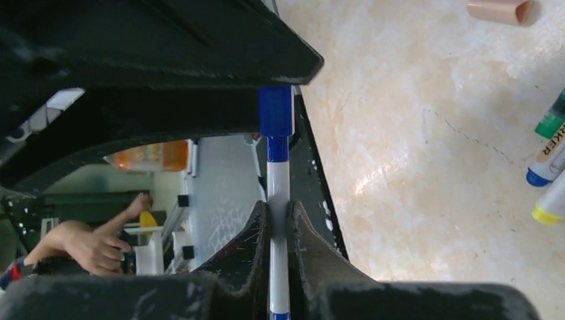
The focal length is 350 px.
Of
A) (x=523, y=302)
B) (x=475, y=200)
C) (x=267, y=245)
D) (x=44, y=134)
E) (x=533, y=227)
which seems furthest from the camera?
(x=475, y=200)

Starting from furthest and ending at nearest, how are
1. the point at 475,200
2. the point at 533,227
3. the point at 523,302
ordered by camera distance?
the point at 475,200, the point at 533,227, the point at 523,302

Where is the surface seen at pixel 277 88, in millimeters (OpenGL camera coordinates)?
(-2, 27, -134)

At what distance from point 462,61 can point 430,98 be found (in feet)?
0.10

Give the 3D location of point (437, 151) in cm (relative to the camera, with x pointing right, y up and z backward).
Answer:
(10.0, 0.6, -22.1)

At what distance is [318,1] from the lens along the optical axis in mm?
348

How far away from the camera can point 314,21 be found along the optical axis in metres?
0.36

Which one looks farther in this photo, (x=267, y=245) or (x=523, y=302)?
(x=267, y=245)

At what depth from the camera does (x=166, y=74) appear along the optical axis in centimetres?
10.5

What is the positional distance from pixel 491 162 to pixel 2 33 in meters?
0.21

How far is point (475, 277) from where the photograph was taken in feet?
0.65

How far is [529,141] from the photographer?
172 millimetres

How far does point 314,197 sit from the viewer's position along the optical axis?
34.7 cm

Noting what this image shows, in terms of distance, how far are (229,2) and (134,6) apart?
0.03 metres

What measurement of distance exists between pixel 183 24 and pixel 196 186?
650 millimetres

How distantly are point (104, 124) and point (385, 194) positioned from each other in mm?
196

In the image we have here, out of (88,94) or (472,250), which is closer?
(88,94)

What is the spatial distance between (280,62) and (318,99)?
237 mm

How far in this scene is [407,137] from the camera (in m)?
0.24

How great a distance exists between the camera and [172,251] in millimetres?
956

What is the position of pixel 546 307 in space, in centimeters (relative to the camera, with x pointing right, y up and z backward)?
(12.8, -7.2, -16.4)

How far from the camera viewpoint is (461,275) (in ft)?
0.67

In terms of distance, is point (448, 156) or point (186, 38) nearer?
point (186, 38)
